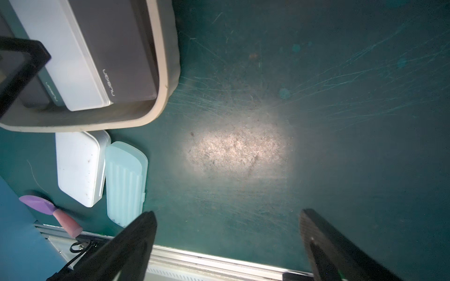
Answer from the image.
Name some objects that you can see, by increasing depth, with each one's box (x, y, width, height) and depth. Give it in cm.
1. beige plastic bin: [0, 0, 180, 133]; 14.2 cm
2. dark gray box: [69, 0, 90, 103]; 14.9 cm
3. white box: [10, 0, 102, 111]; 18.6 cm
4. white box: [55, 130, 56, 77]; 27.2 cm
5. light teal plastic case: [105, 141, 43, 86]; 27.4 cm
6. purple pink spatula: [19, 195, 63, 43]; 42.7 cm

